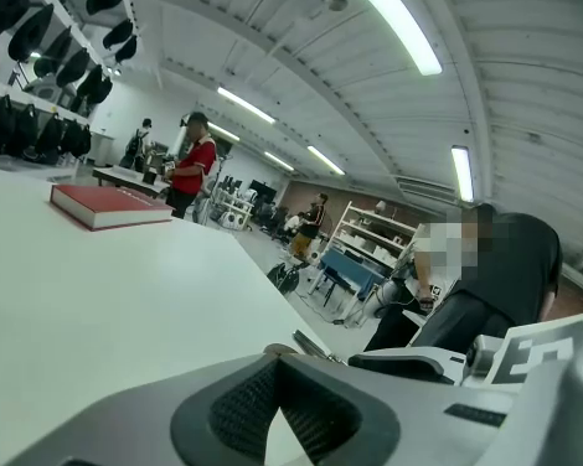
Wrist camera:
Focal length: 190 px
(1) How far would I have to move to get from the surface at (308, 165) to the surface at (313, 140) in a straight line?
Solution: ~1.12 metres
(2) How far would I have to move to get from the surface at (370, 201) to the surface at (111, 331) in a straight line?
Solution: ~5.50 metres
(3) How far would I have to move to get from the surface at (199, 329) to the surface at (273, 161) in a straight line?
Solution: ~6.03 metres
(4) Where along the depth axis is the surface at (308, 165), counting from the camera?
Solution: About 5.80 metres.
(5) Is the surface at (370, 201) in front of the surface at (111, 331), as seen from the camera?
Solution: nope
(6) What depth would a depth sensor at the camera report for the surface at (313, 140)?
Solution: About 4.72 metres from the camera.
